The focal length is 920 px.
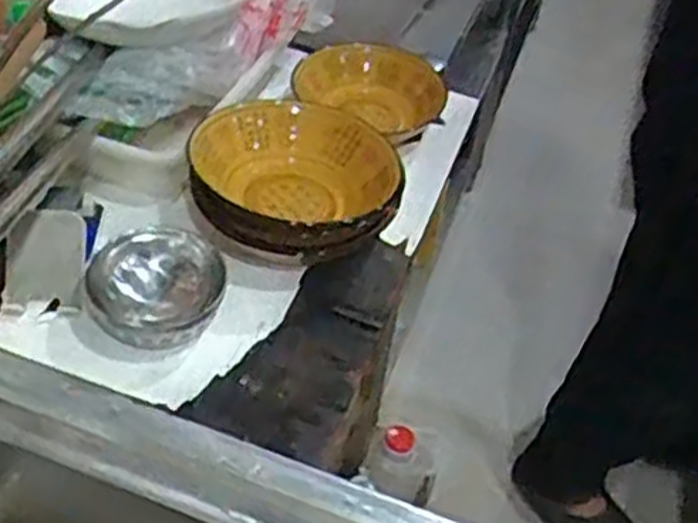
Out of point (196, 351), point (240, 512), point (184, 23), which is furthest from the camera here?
point (184, 23)

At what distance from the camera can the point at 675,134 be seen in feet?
3.678

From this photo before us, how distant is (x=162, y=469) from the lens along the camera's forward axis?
70.6 cm

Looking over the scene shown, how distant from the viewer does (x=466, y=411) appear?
1.682m

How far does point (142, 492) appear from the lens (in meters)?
0.693

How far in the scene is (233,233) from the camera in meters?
0.799

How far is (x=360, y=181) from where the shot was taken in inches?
34.26

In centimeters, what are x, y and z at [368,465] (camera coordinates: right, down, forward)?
(2.7, 27.5, 123.5)

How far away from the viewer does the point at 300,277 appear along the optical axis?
33.38 inches

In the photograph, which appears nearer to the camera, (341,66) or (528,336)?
(341,66)

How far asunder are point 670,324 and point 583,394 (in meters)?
0.208

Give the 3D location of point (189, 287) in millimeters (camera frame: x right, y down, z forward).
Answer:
(-137, 23, 783)

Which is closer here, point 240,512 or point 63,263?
point 240,512

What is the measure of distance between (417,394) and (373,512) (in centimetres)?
98.3

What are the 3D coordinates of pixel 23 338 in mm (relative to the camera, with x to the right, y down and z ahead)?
(-278, 66, 772)

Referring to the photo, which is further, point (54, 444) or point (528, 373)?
point (528, 373)

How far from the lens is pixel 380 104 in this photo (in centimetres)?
104.4

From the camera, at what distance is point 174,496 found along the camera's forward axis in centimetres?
69.1

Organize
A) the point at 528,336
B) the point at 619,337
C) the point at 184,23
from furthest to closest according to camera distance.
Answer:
the point at 528,336, the point at 619,337, the point at 184,23

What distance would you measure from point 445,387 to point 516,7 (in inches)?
33.33

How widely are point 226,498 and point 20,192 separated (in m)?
0.343

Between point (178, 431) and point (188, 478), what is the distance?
4.1 centimetres

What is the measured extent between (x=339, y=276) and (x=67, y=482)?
29.9 centimetres
